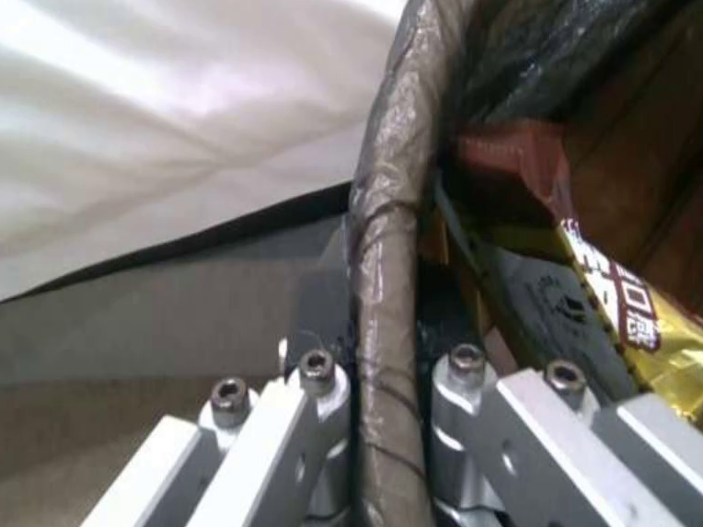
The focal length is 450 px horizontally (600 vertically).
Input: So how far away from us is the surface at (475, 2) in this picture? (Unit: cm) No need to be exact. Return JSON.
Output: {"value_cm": 12}
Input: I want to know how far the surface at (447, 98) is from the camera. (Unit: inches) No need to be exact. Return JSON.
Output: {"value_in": 5}
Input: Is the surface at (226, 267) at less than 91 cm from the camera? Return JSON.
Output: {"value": true}
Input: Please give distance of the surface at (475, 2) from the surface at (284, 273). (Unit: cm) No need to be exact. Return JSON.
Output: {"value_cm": 39}
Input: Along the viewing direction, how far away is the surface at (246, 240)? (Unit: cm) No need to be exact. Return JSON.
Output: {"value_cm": 47}
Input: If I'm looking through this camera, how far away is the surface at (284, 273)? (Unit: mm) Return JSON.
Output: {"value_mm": 489}
